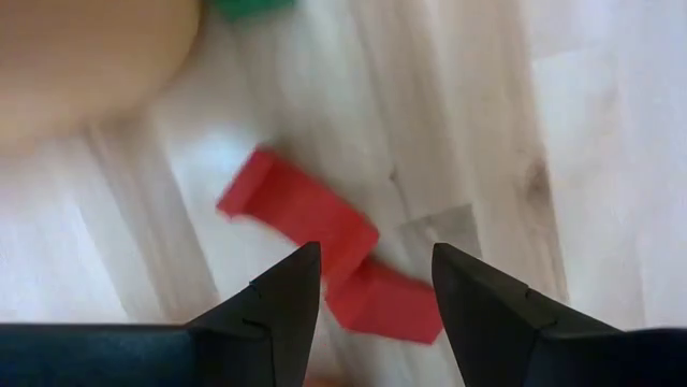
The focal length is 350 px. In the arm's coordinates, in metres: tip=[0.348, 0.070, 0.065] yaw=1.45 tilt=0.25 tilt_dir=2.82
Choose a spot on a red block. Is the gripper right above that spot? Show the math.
Red block: at (322, 231)
Where the gripper would land: (363, 229)
Offset right in the picture ≈ -0.018 m
Offset up in the picture ≈ -0.001 m
Picture right, in the arm's axes = (cos(yaw), sin(yaw)) = (cos(1.45), sin(1.45)) = (0.121, 0.993)
Picture up, in the arm's axes = (-sin(yaw), cos(yaw)) = (-0.993, 0.121)
Move = offset right × picture right + offset up × picture up = -0.018 × (0.121, 0.993) + (-0.001) × (-0.993, 0.121) = (-0.001, -0.018) m
New position = tip + move = (0.348, 0.070) + (-0.001, -0.018) = (0.347, 0.052) m
Distance to move = √((-0.001)² + (-0.018)²) = 0.018 m
Lined up (within 0.02 m)? 0.018 < 0.02, so yes
